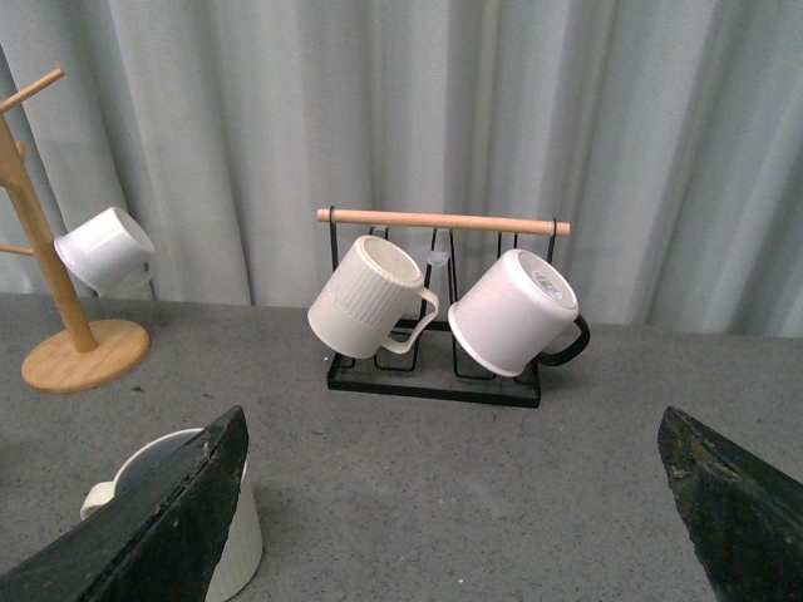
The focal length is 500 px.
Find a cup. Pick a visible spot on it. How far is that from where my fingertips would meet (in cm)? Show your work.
Where the fingertips would meet: pixel (441, 419), depth ≈ 10.0 cm
Cup: pixel (378, 279), depth ≈ 44.4 cm
Forward = object depth - fingertip depth = 44.4 - 10.0 = 34.4 cm
Right of the fingertips ≈ -2.9 cm
Down from the fingertips ≈ -4.7 cm
Total distance = √(forward² + right² + down²) = √(34.4² + (-2.9)² + (-4.7)²) = 34.8 cm
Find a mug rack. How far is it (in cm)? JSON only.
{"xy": [436, 370], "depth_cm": 56.4}
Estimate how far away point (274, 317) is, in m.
0.67
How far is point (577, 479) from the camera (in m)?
0.44
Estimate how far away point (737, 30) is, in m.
0.51
